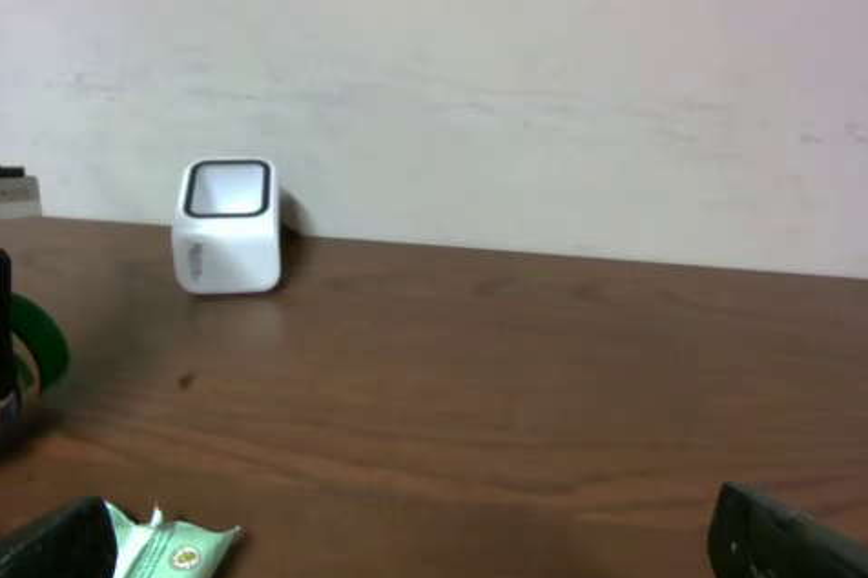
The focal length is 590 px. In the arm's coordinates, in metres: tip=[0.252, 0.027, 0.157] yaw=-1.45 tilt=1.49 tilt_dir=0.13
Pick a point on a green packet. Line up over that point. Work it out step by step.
Green packet: at (170, 557)
Where the gripper would land: below the image
Gap right in the image ~ -0.100 m
Gap up in the image ~ 0.107 m
Image right, in the arm's axes = (cos(yaw), sin(yaw)) = (cos(-1.45), sin(-1.45)) = (0.121, -0.993)
Image up, in the arm's axes = (-sin(yaw), cos(yaw)) = (0.993, 0.121)
Move = gap right * image right + gap up * image up = -0.100 * (0.121, -0.993) + 0.107 * (0.993, 0.121) = (0.094, 0.112) m
Goal = tip + move = (0.252, 0.027) + (0.094, 0.112) = (0.346, 0.139) m
Length of the move = sqrt(0.094**2 + 0.112**2) = 0.146 m
Lined up to begin with (within 0.02 m)? 0.146 >= 0.02, so no
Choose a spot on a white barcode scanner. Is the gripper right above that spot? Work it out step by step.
White barcode scanner: at (227, 228)
Where the gripper would land: below the image
Gap right in the image ~ -0.147 m
Gap up in the image ~ 0.395 m
Image right, in the arm's axes = (cos(yaw), sin(yaw)) = (cos(-1.45), sin(-1.45)) = (0.121, -0.993)
Image up, in the arm's axes = (-sin(yaw), cos(yaw)) = (0.993, 0.121)
Move = gap right * image right + gap up * image up = -0.147 * (0.121, -0.993) + 0.395 * (0.993, 0.121) = (0.374, 0.194) m
Goal = tip + move = (0.252, 0.027) + (0.374, 0.194) = (0.626, 0.221) m
Length of the move = sqrt(0.374**2 + 0.194**2) = 0.421 m
Lined up (within 0.02 m)? 0.421 >= 0.02, so no
